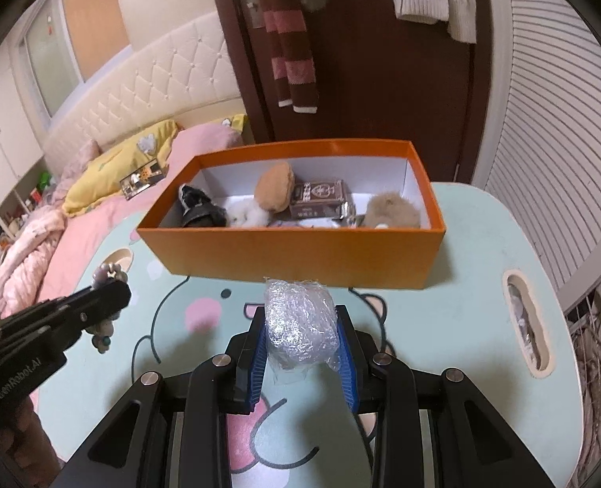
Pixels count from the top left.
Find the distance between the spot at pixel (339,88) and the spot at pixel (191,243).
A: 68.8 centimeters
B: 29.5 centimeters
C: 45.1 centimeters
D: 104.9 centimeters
A
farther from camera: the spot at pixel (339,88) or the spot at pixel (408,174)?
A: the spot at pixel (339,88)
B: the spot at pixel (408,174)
A
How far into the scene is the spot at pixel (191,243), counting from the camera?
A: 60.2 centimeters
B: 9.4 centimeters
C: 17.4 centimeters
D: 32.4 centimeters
C
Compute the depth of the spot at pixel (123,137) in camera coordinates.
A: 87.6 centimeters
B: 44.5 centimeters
A
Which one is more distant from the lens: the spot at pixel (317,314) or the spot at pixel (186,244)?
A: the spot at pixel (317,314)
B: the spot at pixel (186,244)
B
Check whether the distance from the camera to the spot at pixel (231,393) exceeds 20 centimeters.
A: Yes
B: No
B
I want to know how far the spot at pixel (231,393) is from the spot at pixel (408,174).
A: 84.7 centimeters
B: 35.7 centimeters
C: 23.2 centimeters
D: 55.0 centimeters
C
